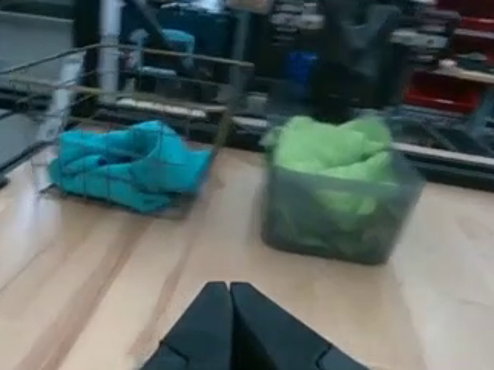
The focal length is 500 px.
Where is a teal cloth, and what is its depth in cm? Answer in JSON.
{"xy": [131, 166], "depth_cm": 48.3}
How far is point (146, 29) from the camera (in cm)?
70.1
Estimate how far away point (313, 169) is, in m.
0.472
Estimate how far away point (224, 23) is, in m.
2.594
